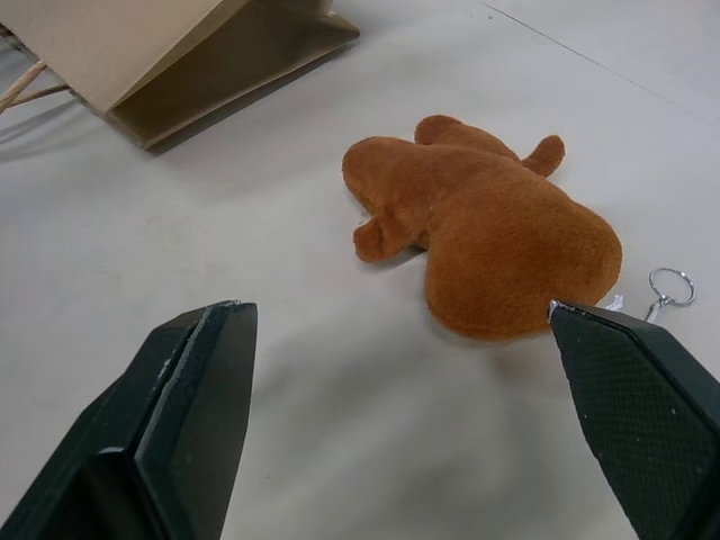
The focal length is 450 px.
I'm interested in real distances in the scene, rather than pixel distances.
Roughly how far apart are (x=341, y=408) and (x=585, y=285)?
83 millimetres

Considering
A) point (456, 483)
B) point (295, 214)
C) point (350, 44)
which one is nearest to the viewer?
point (456, 483)

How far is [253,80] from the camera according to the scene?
0.234 metres

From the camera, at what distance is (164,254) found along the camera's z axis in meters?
0.171

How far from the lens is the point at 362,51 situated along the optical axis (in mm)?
249

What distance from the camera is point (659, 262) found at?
0.539 ft

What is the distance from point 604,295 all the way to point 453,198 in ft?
0.190

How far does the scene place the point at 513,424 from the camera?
0.422ft

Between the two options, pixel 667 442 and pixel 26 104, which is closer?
pixel 667 442

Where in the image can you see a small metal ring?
(668,290)

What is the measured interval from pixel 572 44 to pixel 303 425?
26.2 cm

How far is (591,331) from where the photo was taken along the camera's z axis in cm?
8.5

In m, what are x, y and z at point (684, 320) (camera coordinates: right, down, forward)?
(0.114, 0.017, 0.151)

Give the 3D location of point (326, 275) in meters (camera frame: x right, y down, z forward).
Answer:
(-0.010, 0.002, 0.165)

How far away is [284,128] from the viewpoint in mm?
214

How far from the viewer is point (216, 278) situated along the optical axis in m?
0.164

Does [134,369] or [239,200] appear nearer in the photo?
[134,369]

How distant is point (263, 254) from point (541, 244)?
0.324ft
